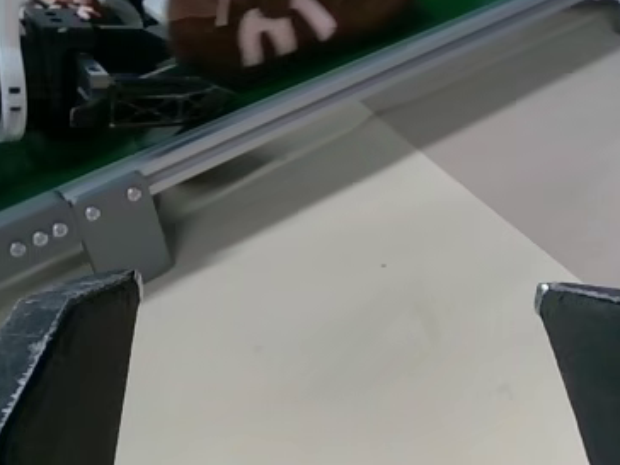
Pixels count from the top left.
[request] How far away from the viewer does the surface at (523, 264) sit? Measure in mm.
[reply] 348 mm
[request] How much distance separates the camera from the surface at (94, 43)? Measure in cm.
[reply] 34.0 cm
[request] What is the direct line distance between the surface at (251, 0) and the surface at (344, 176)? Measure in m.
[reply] 0.119 m
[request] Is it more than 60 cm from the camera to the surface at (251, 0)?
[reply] No
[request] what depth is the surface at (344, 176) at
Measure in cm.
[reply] 42.7 cm
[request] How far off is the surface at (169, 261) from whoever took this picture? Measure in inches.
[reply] 14.2 in
